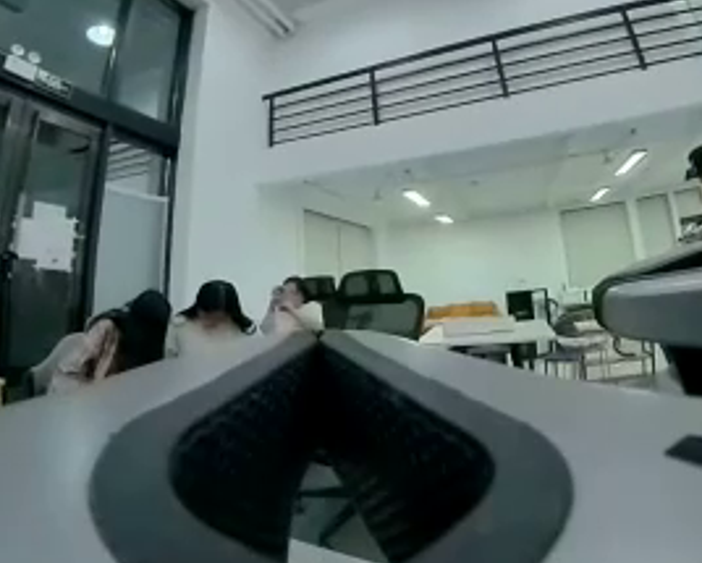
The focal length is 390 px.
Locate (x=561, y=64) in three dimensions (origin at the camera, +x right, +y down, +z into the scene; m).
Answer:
(2.215, -2.031, 3.348)

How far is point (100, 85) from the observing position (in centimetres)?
288.0

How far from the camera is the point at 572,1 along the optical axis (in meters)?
3.219

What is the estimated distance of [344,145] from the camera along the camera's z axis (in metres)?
4.182

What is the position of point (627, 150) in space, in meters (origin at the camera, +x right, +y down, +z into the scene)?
(3.318, -1.311, 4.061)

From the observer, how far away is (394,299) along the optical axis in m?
1.968

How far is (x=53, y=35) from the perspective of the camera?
7.674 feet

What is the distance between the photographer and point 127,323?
63.05 inches

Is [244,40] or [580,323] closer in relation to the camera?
[580,323]

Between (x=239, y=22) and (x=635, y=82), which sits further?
(x=239, y=22)

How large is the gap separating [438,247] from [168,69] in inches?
212.27

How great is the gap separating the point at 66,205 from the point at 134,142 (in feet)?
3.210

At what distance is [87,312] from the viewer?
116.41 inches

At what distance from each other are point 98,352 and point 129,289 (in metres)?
2.119

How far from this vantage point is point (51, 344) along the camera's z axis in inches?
106.33

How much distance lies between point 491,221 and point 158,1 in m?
6.253

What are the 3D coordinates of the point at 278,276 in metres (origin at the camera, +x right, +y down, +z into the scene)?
(-0.903, -0.046, 5.055)

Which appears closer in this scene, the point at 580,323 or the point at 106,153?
the point at 106,153

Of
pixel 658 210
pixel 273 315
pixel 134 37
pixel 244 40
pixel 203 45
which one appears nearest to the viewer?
pixel 273 315

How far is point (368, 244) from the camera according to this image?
7754 mm

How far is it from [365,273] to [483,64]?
3.046 m

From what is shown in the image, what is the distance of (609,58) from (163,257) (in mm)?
4907

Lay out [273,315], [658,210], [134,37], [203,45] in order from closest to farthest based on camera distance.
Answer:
[273,315] → [134,37] → [203,45] → [658,210]
